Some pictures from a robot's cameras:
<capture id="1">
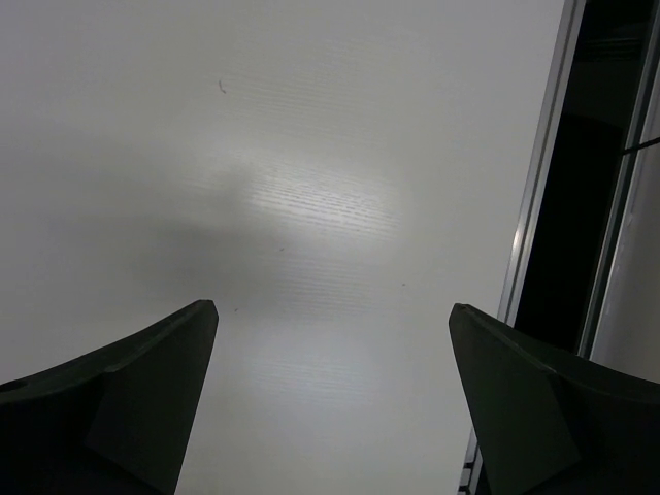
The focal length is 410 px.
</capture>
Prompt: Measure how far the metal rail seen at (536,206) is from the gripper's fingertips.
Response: The metal rail seen at (536,206) is 35.3cm away.

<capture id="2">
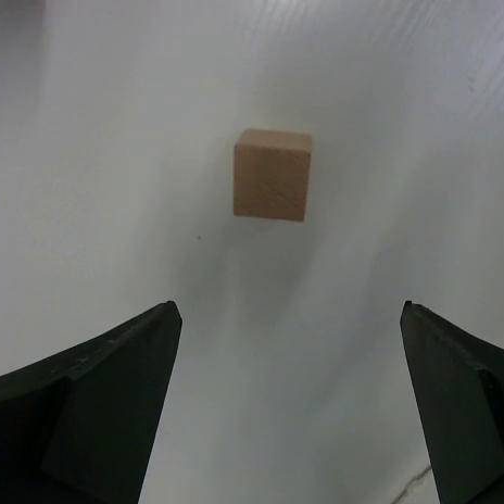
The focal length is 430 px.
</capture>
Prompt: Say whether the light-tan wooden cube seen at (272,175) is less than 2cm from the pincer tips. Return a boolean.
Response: False

